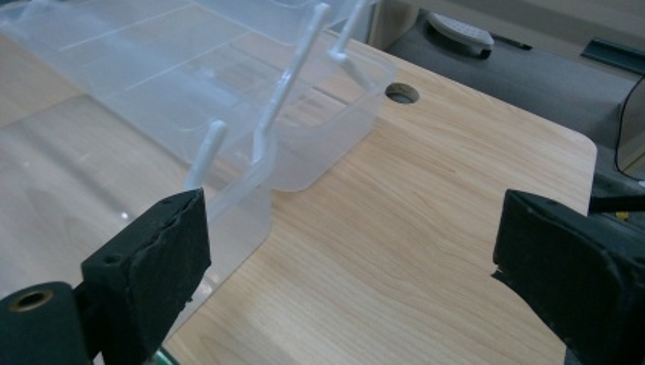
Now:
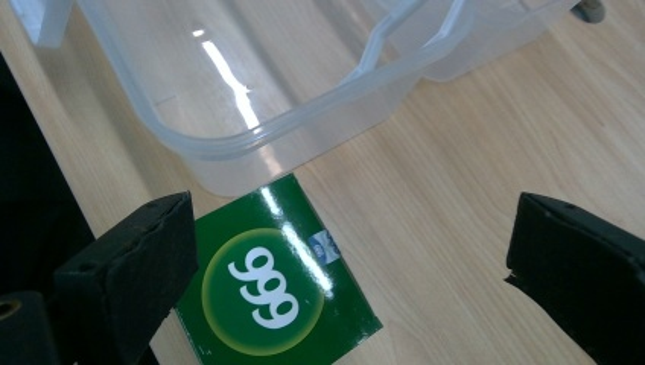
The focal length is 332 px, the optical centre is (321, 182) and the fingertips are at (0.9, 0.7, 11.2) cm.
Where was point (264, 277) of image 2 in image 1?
out of view
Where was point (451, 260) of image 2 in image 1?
[368, 348]
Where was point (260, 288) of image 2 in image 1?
out of view
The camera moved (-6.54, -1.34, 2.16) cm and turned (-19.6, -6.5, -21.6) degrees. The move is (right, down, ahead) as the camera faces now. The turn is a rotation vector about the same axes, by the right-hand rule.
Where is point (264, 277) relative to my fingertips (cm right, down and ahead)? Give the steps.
Match in image 1: out of view, so can't triangulate
Depth by eye: about 14.9 cm
Right of the camera = (x - centre x) * depth / focal length = (264 - 321) * 14.9 / 332 = -2.6 cm
Down from the camera = (y - centre y) * depth / focal length = (277 - 182) * 14.9 / 332 = 4.3 cm
From the fingertips = (right, down, depth) - fingertips = (-2.6, 4.3, 14.9) - (0.9, 0.7, 11.2) = (-3.5, 3.6, 3.7) cm
Between the fingers? no
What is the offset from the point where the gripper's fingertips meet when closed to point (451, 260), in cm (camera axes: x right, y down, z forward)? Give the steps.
Match in image 1: (368, 348)
Lens distortion: small
With the camera's turn undone = (368, 348) rotated by (19.6, 6.5, 21.6) degrees = (361, 237)
Parallax in x = 361 - 451 = -90 px
Pixels from centre = 361 - 321 = 40 px
Depth = (focal length * move right - pixels from centre * move ahead) / parallax = (332 * (-6.54) - 40 * 2.16) / (-90) = (-2171.28 - 86.4) / (-90) = -2257.68 / (-90) = 25.1 cm
Right of the camera = (x - centre x) * depth / focal length = (451 - 321) * 25.1 / 332 = 9.8 cm
Down from the camera = (y - centre y) * depth / focal length = (260 - 182) * 25.1 / 332 = 5.9 cm
From the fingertips = (right, down, depth) - fingertips = (9.8, 5.9, 25.1) - (0.9, 0.7, 11.2) = (8.9, 5.2, 13.9) cm
Between the fingers? no
